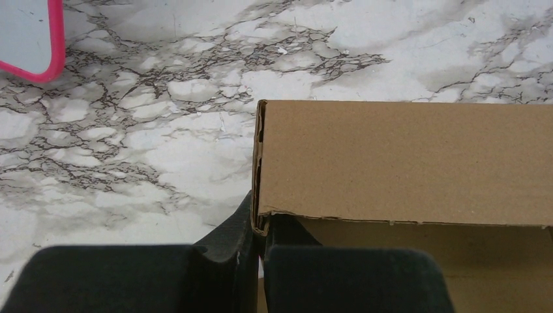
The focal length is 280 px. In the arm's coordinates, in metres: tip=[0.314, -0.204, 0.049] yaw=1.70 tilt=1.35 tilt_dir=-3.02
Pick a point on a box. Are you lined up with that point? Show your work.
Box: pixel (423, 176)
Where the gripper would land, going straight down: (265, 195)
Error right in the picture ≈ 0.052 m
Error up in the picture ≈ -0.015 m, ignoring height (the point only appears above the landing spot because of the viewpoint)
Picture right, in the arm's axes = (cos(yaw), sin(yaw)) = (cos(1.70), sin(1.70)) = (-0.129, 0.992)
Picture up, in the arm's axes = (-sin(yaw), cos(yaw)) = (-0.992, -0.129)
Move = error right × picture right + error up × picture up = 0.052 × (-0.129, 0.992) + (-0.015) × (-0.992, -0.129) = (0.008, 0.054) m
Goal = tip + move = (0.314, -0.204) + (0.008, 0.054) = (0.322, -0.150) m
Distance to move = √(0.008² + 0.054²) = 0.055 m
Lined up (within 0.02 m)? 0.055 ≥ 0.02, so no
